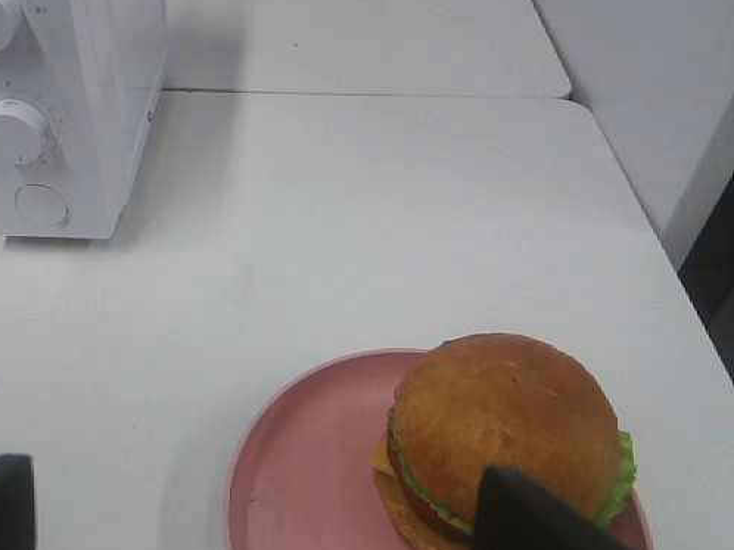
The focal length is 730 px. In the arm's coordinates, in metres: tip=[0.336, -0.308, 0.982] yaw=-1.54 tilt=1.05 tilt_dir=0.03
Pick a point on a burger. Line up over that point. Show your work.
Burger: pixel (487, 398)
Going straight down, the gripper lands: below the image
Offset right in the image ≈ 0.100 m
Offset up in the image ≈ 0.123 m
Image right, in the arm's axes = (cos(yaw), sin(yaw)) = (cos(-1.54), sin(-1.54)) = (0.031, -1.000)
Image up, in the arm's axes = (-sin(yaw), cos(yaw)) = (1.000, 0.031)
Move = offset right × image right + offset up × image up = 0.100 × (0.031, -1.000) + 0.123 × (1.000, 0.031) = (0.126, -0.096) m
New position = tip + move = (0.336, -0.308) + (0.126, -0.096) = (0.462, -0.404) m
Distance to move = √(0.126² + (-0.096)²) = 0.158 m
Lined up before moving (within 0.02 m)? 0.158 ≥ 0.02, so no
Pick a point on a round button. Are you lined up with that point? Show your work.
Round button: pixel (42, 205)
Going straight down, the gripper lands: below the image
Offset right in the image ≈ -0.145 m
Offset up in the image ≈ 0.334 m
Image right, in the arm's axes = (cos(yaw), sin(yaw)) = (cos(-1.54), sin(-1.54)) = (0.031, -1.000)
Image up, in the arm's axes = (-sin(yaw), cos(yaw)) = (1.000, 0.031)
Move = offset right × image right + offset up × image up = -0.145 × (0.031, -1.000) + 0.334 × (1.000, 0.031) = (0.330, 0.155) m
New position = tip + move = (0.336, -0.308) + (0.330, 0.155) = (0.666, -0.153) m
Distance to move = √(0.330² + 0.155²) = 0.365 m
Lined up (within 0.02 m)? 0.365 ≥ 0.02, so no
